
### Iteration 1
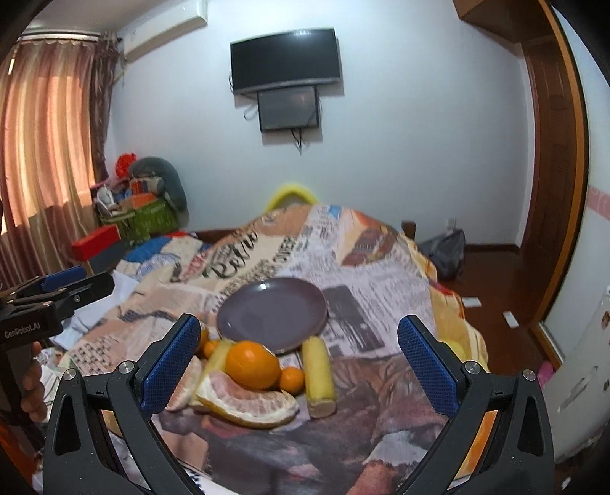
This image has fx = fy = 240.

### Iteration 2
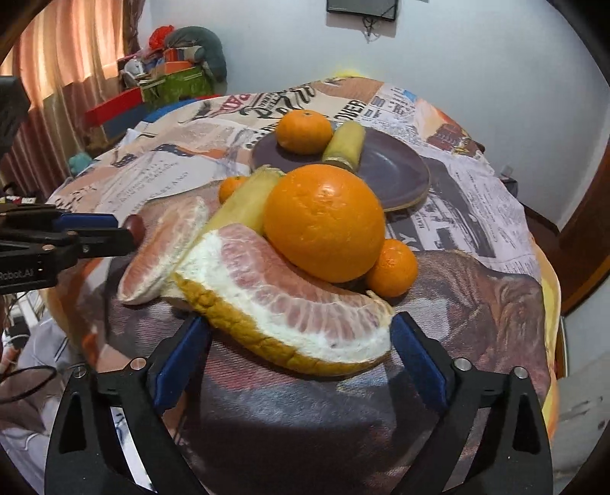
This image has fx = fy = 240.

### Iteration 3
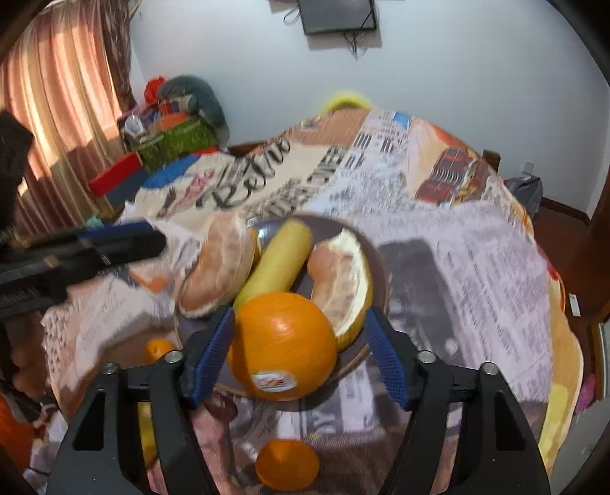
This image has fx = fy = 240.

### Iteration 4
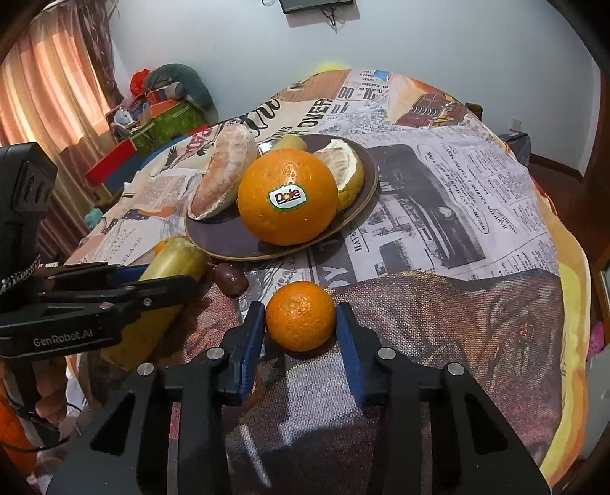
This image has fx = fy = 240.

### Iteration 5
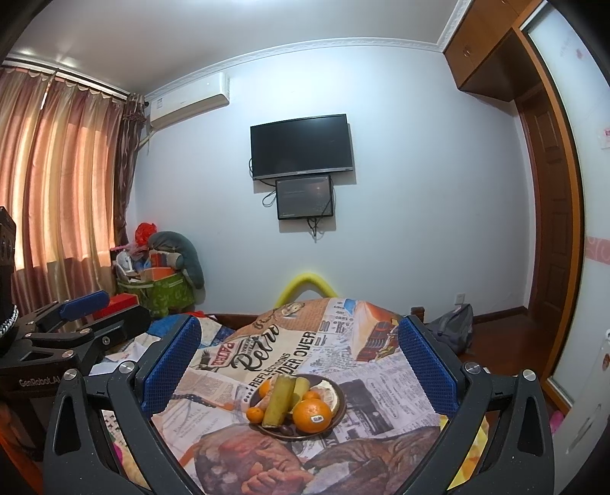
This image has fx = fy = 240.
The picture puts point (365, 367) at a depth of 0.5 m.
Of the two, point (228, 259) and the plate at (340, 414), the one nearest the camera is the plate at (340, 414).
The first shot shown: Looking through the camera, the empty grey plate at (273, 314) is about 0.4 m away.
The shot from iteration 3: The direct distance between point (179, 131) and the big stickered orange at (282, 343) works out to 1.6 m.
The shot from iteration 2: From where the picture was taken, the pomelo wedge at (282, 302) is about 0.1 m away.
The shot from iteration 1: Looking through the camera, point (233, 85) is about 1.3 m away.
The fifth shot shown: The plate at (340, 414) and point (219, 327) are 1.0 m apart.
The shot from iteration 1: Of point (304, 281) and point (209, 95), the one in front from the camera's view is point (304, 281).
